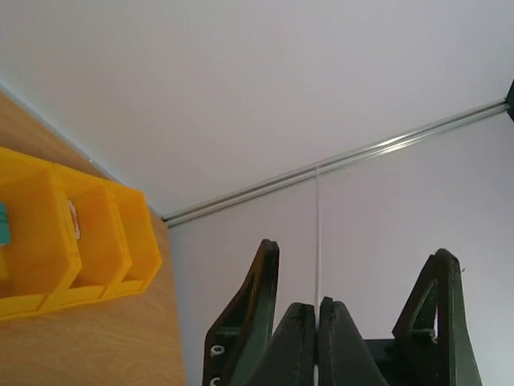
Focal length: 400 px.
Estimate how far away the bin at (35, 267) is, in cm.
46.8
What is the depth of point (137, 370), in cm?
65.5
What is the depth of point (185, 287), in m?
0.929
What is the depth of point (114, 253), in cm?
58.5
